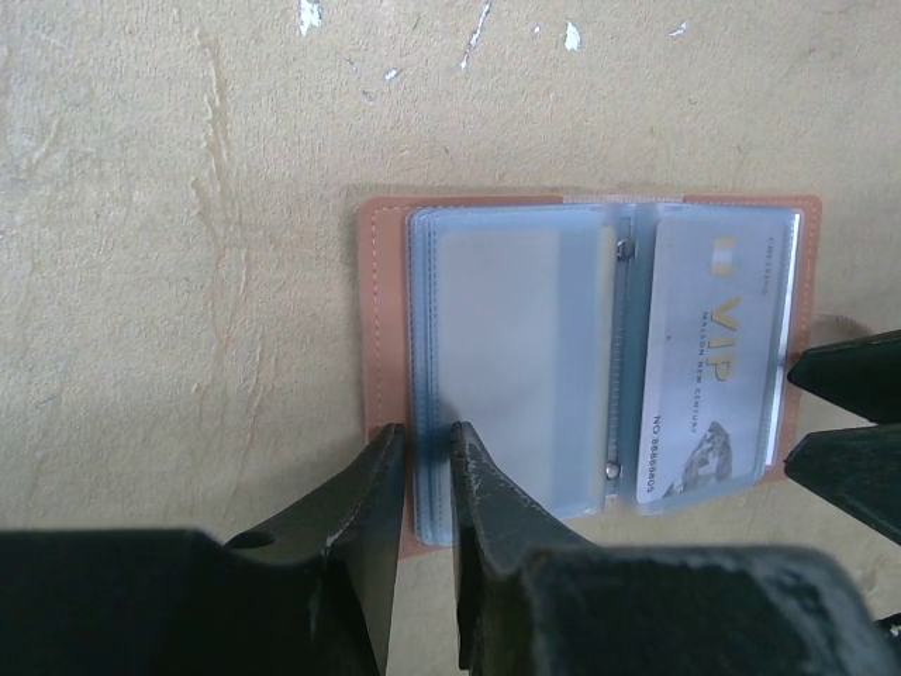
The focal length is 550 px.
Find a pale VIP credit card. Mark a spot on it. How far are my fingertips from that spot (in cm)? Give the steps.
Where the fingertips would meet: at (427, 435), depth ≈ 14.8 cm
Pale VIP credit card: at (718, 292), depth ≈ 16.7 cm
Ahead = object depth − fingertip depth = 16.7 − 14.8 = 1.9 cm
Right of the fingertips ≈ 8.8 cm
Down from the fingertips ≈ -4.0 cm
Distance = √(ahead² + right² + down²) = √(1.9² + 8.8² + (-4.0)²) = 9.9 cm
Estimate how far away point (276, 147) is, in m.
0.131
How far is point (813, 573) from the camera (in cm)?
3.2
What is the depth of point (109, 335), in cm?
12.7
